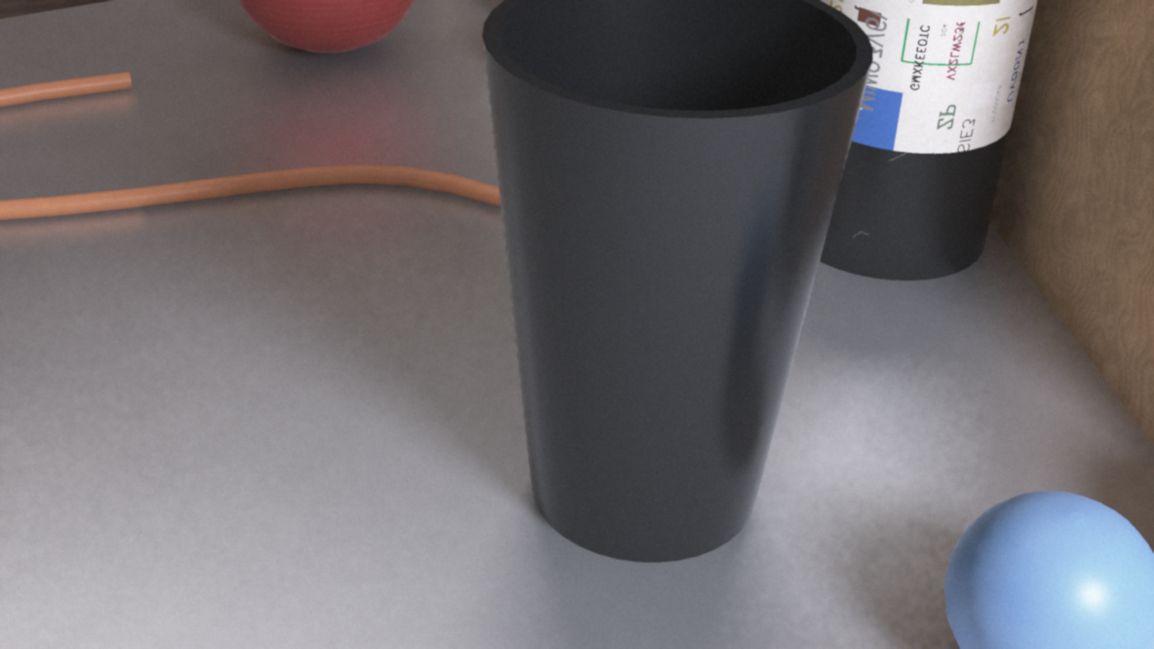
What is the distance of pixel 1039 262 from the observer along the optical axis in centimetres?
40.8

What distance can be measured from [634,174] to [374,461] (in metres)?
0.118

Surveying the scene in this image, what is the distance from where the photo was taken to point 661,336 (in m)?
0.270

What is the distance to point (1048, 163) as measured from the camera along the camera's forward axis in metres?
0.400

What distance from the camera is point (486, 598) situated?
0.298m

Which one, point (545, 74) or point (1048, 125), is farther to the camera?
point (1048, 125)

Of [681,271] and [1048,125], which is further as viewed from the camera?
[1048,125]

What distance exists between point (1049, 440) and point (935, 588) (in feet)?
0.214

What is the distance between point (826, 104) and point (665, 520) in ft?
0.319

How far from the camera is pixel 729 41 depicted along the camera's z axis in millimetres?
303

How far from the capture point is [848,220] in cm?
40.5

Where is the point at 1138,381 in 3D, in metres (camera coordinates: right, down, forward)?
(0.137, 0.014, 0.356)

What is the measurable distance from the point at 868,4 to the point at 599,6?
10.3 centimetres

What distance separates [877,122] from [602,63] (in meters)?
0.111

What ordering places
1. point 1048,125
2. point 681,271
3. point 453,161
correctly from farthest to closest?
1. point 453,161
2. point 1048,125
3. point 681,271

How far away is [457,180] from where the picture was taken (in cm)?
44.1

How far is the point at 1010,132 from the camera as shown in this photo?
0.423 metres

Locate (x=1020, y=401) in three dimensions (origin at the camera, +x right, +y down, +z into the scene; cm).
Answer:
(11.1, 1.9, 36.3)

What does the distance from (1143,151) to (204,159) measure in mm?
277

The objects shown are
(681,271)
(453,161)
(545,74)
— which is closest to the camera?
(681,271)

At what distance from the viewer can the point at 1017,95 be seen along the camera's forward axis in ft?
1.370

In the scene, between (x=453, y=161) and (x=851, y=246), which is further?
(x=453, y=161)

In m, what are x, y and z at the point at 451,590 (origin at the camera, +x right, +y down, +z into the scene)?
(-0.026, 0.055, 0.300)
